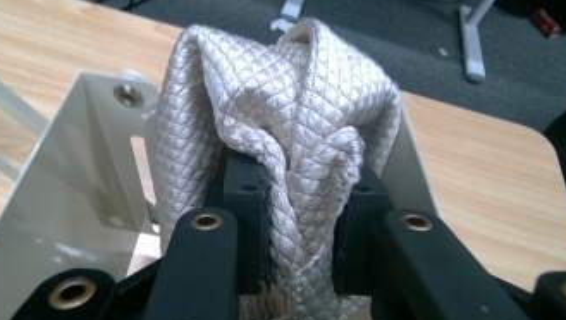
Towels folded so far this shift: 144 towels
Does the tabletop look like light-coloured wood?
Yes, the tabletop has a light wood-grain look.

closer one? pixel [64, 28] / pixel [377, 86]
pixel [377, 86]

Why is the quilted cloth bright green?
The quilted cloth isn't green; it's a pale silvery cream colour.

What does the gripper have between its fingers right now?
It is holding a bunched-up piece of pale quilted fabric.

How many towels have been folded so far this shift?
144 towels

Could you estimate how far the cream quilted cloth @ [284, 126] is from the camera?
Its depth is about 0.087m.

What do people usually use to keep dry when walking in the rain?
An umbrella or a raincoat

